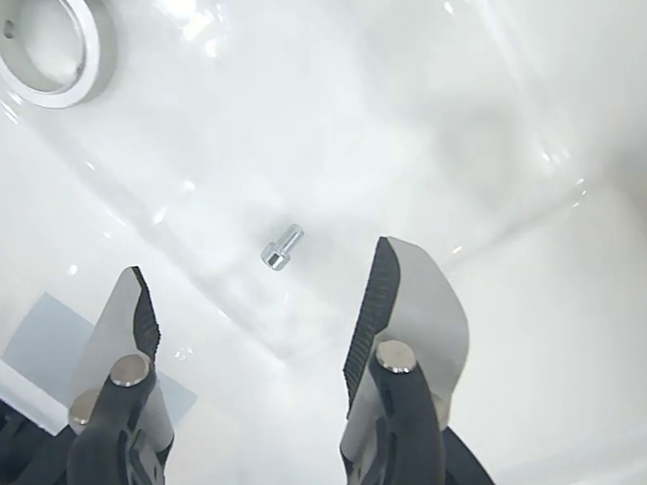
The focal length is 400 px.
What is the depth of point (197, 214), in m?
0.19
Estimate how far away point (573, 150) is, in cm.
14.7
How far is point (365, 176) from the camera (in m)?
0.17
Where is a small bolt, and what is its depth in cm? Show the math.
Position in the image: (281, 247)
Edges: (268, 265), (298, 226)
Size in the image = √((298 − 268)² + (265 − 226)²) = 49 px
True size ≈ 2.3 cm
Depth = focal length × true size ÷ size in the image = 400 × 2.3 ÷ 49 = 18.8 cm
